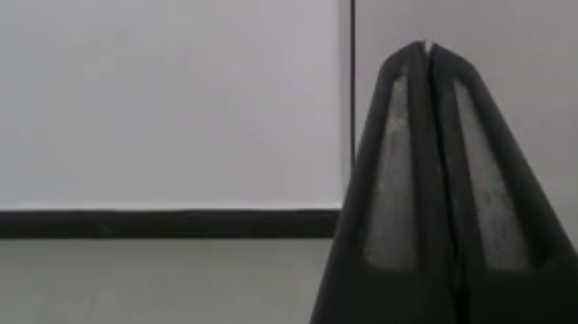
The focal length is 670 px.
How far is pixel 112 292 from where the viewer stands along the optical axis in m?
1.177

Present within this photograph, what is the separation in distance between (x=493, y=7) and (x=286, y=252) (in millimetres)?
767

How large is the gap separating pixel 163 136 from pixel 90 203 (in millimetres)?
221

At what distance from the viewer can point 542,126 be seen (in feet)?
1.956

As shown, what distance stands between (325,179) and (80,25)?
1.471ft

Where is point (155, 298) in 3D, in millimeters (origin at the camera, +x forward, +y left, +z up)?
(1160, 216, -224)

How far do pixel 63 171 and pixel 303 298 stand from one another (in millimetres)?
443

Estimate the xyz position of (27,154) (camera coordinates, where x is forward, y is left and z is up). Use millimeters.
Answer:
(1110, 409, 14)

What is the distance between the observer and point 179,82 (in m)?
0.976

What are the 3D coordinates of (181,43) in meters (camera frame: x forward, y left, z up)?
(0.922, 0.145, 0.163)

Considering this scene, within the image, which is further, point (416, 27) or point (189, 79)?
point (189, 79)

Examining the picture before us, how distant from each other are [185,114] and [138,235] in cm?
30.6

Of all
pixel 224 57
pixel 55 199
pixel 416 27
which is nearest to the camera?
pixel 416 27

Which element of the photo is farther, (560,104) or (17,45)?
(17,45)

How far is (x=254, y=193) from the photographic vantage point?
1.145 m

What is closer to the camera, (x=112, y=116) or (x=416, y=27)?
(x=416, y=27)

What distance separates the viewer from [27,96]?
1.016 m

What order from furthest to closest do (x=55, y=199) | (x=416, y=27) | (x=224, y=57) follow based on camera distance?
(x=55, y=199)
(x=224, y=57)
(x=416, y=27)

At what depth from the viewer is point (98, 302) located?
1.169m

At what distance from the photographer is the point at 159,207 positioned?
3.884 ft

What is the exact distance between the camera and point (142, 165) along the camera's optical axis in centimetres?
111.1

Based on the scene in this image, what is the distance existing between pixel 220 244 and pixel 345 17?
0.776 metres

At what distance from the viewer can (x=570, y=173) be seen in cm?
64.4
